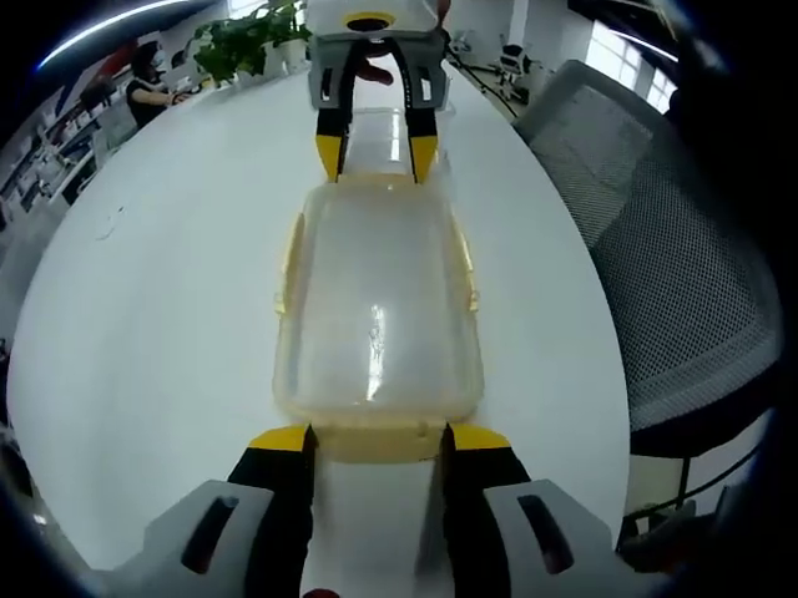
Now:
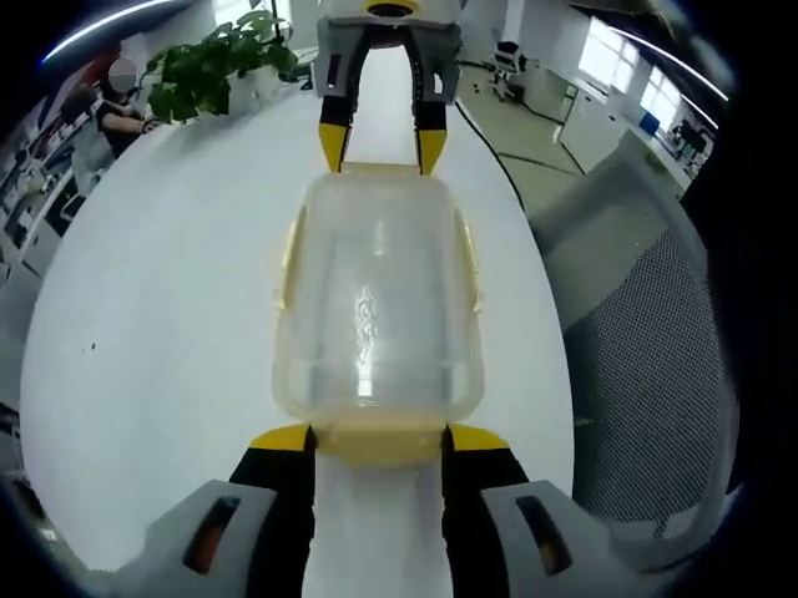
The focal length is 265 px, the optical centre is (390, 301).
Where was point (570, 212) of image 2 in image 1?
[541, 110]
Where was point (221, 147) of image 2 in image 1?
[258, 93]
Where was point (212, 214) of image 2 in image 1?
[254, 118]
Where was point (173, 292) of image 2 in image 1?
[214, 155]
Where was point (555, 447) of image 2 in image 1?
[565, 240]
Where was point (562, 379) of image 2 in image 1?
[554, 197]
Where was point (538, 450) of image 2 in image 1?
[546, 235]
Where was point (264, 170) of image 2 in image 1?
[299, 96]
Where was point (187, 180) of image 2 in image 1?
[228, 110]
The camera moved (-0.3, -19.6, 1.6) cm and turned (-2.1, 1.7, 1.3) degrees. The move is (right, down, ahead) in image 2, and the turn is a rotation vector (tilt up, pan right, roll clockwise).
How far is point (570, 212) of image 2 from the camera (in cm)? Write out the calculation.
Match in image 1: (541, 110)
Lens distortion: too large to triangulate
Depth by eye ≈ 24.9 cm
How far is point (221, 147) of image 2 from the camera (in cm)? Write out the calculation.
Match in image 1: (258, 93)
Lens distortion: too large to triangulate
Depth by eye ≈ 37.7 cm
